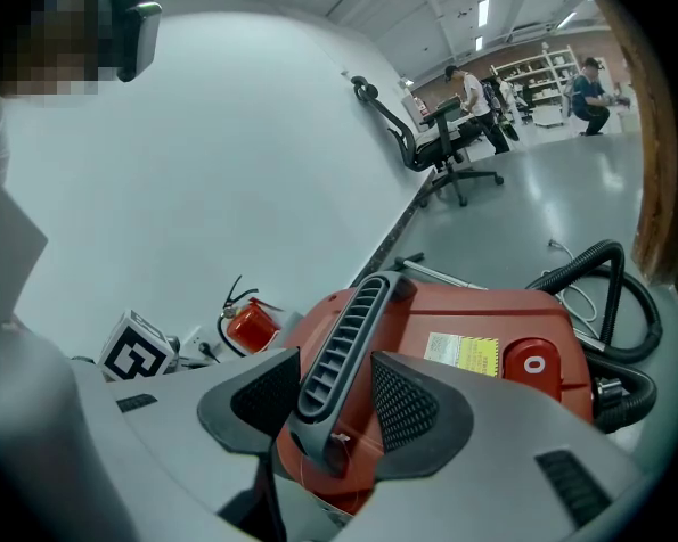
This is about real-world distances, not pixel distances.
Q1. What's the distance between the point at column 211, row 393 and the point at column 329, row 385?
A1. Straight line: 6.4 cm.

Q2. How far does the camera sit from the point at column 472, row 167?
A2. Depth: 119.9 cm.

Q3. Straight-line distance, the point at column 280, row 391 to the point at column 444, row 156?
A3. That's roughly 156.4 cm.

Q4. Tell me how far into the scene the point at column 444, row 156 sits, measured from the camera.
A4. I'd estimate 103.0 cm.

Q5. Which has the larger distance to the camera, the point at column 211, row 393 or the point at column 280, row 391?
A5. It would be the point at column 280, row 391.

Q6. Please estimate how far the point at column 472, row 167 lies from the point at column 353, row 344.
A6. It's about 190.7 cm.

